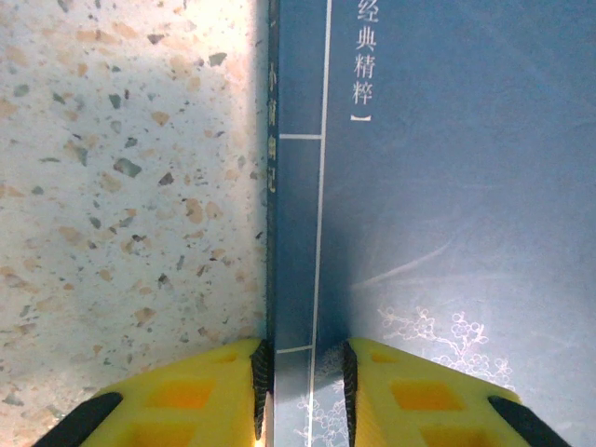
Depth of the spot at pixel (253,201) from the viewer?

I'd say 8.3 cm.

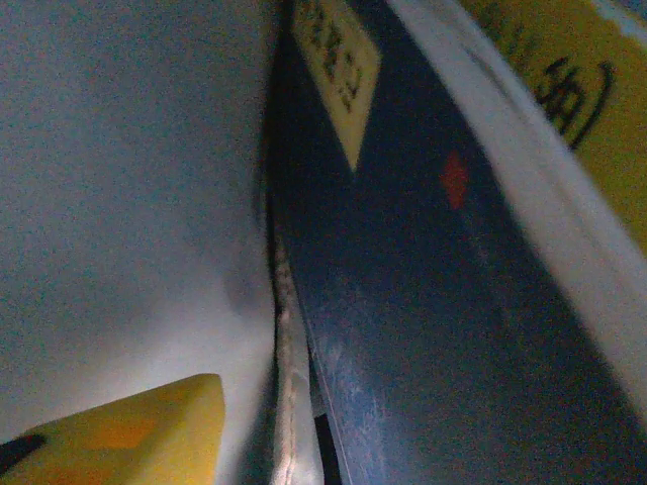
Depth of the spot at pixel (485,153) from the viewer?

I'd say 7.3 cm.

